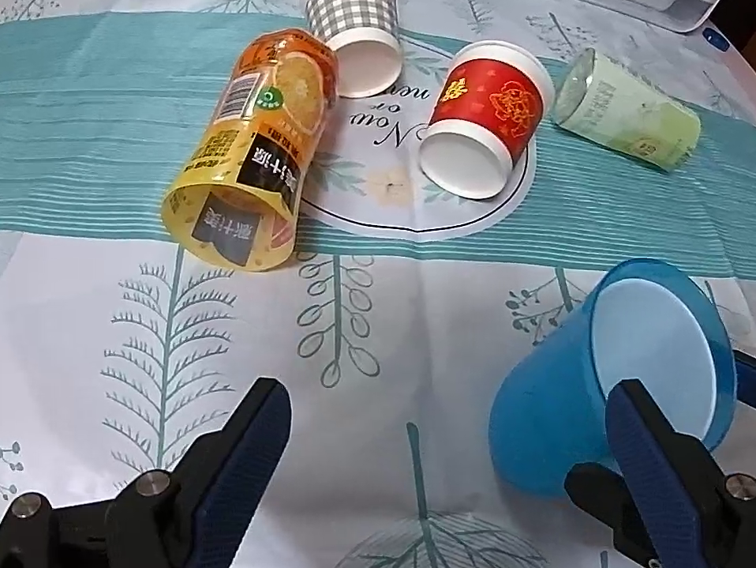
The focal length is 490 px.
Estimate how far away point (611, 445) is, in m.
0.105
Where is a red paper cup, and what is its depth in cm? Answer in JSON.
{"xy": [485, 119], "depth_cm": 24.8}
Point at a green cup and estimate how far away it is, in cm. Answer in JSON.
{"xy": [627, 111], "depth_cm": 31.2}
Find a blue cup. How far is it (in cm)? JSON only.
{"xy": [556, 404], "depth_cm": 14.6}
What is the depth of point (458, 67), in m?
0.276
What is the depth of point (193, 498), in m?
0.070
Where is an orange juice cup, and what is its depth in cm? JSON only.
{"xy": [256, 151], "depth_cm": 18.9}
